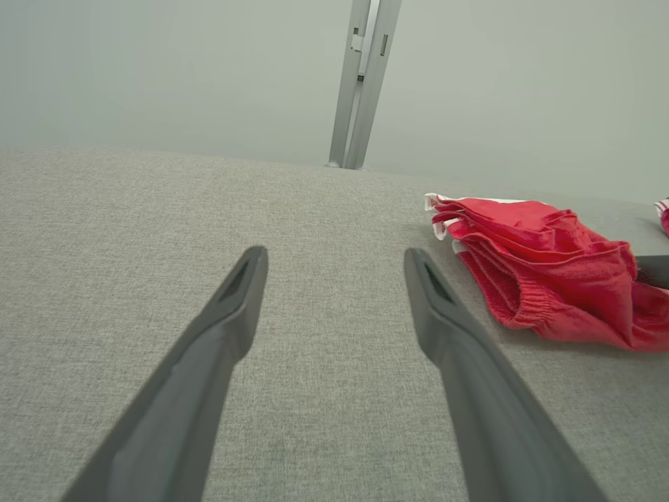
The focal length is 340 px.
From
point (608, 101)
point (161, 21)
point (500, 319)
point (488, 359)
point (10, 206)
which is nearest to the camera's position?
point (488, 359)

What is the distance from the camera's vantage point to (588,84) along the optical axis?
704 millimetres

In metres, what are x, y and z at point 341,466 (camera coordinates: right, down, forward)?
(0.003, 0.103, 0.164)

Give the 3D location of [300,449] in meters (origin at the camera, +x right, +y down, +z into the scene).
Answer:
(-0.017, 0.096, 0.166)

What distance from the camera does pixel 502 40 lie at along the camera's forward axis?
630 mm

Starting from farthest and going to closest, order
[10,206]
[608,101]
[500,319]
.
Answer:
[608,101]
[10,206]
[500,319]

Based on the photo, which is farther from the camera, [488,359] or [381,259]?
[381,259]

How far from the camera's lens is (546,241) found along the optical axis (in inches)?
9.10

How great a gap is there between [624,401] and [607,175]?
0.870 meters

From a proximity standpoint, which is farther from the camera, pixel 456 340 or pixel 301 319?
pixel 301 319

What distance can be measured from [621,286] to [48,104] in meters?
0.886

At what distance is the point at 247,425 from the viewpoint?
17.0cm

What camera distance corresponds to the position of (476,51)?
63.9cm

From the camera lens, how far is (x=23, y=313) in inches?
7.59

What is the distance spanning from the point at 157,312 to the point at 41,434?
0.080 m

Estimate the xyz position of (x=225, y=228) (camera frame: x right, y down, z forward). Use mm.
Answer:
(-91, -19, 282)

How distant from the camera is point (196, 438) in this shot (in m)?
0.061

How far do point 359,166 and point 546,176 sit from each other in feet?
1.546

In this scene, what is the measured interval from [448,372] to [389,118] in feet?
2.297

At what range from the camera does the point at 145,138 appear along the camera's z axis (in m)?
0.676

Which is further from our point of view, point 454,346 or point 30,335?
point 30,335

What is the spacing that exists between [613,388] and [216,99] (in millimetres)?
709

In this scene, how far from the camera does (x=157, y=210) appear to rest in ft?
0.944
